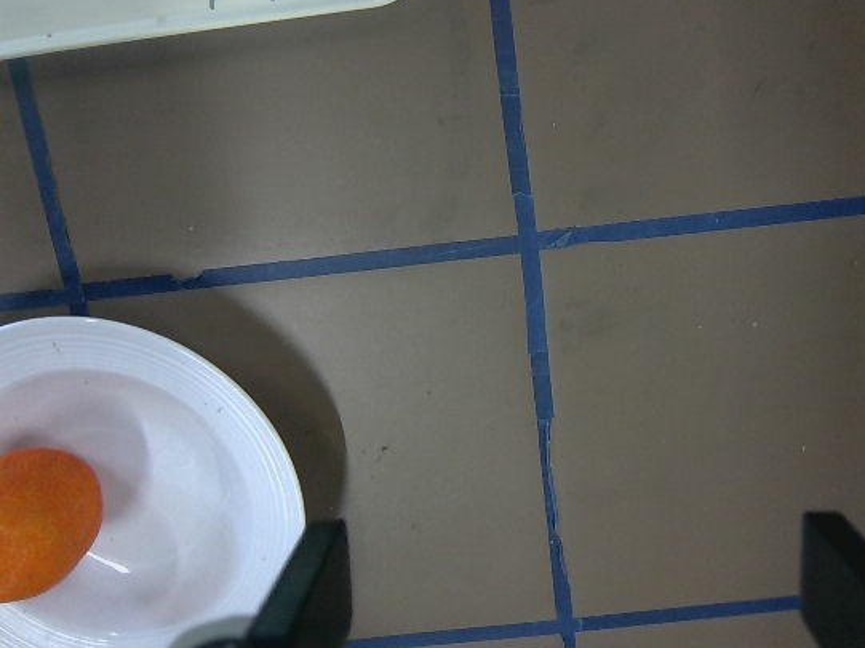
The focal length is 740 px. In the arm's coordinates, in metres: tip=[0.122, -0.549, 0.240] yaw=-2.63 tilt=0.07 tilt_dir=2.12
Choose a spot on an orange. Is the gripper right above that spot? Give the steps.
Orange: at (51, 496)
Where the gripper would land: (536, 290)
Gap right in the picture ≈ -0.249 m
Gap up in the picture ≈ -0.092 m
Picture right, in the arm's axes = (cos(yaw), sin(yaw)) = (cos(-2.63), sin(-2.63)) = (-0.872, -0.490)
Picture up, in the arm's axes = (-sin(yaw), cos(yaw)) = (0.490, -0.872)
Move = gap right × picture right + gap up × picture up = -0.249 × (-0.872, -0.490) + (-0.092) × (0.490, -0.872) = (0.172, 0.202) m
Target = tip + move = (0.122, -0.549) + (0.172, 0.202) = (0.294, -0.347) m
Length of the move = √(0.172² + 0.202²) = 0.265 m
Lined up (within 0.02 m)? 0.265 ≥ 0.02, so no
